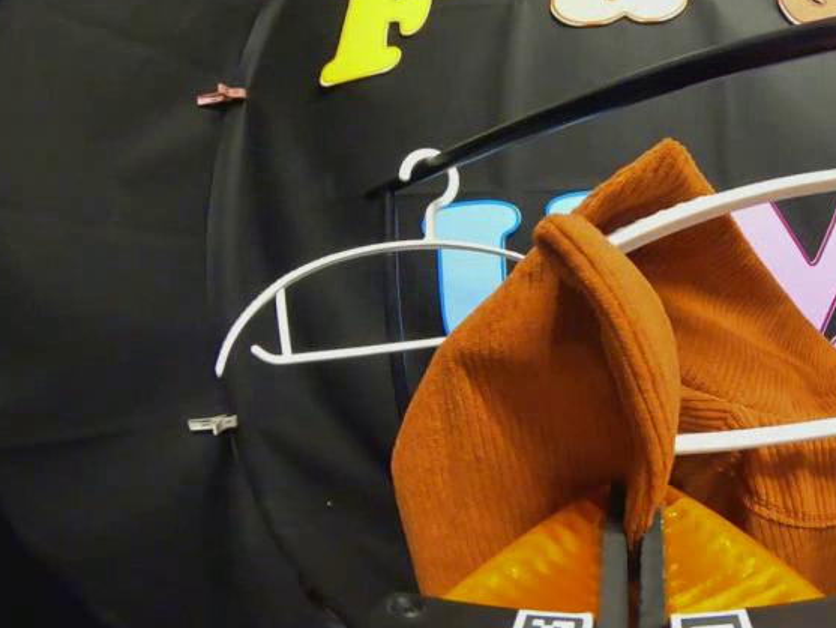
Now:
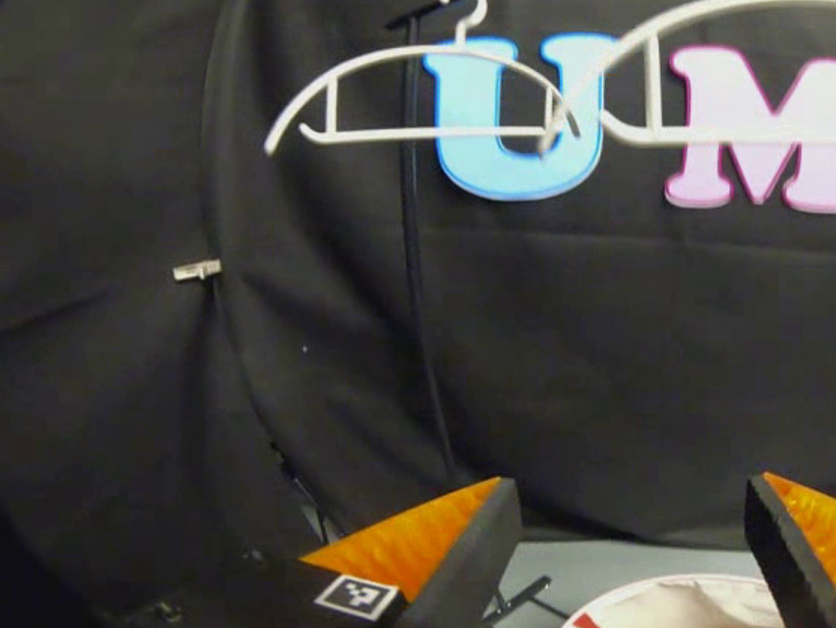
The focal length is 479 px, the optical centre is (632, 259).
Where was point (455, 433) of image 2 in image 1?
hidden
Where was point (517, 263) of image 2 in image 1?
hidden
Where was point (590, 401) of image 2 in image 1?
hidden
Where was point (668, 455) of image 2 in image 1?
hidden
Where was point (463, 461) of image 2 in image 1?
hidden
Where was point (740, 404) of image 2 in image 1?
hidden
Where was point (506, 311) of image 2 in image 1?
hidden
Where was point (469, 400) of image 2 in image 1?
hidden
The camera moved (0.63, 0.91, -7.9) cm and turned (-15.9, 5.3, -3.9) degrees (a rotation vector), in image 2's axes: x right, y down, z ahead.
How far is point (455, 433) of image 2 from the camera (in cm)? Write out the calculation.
Same point in image 1: hidden, so can't triangulate
Estimated depth ~ 80.8 cm
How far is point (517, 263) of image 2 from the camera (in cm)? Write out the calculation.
Same point in image 1: hidden, so can't triangulate
Estimated depth ~ 73.6 cm
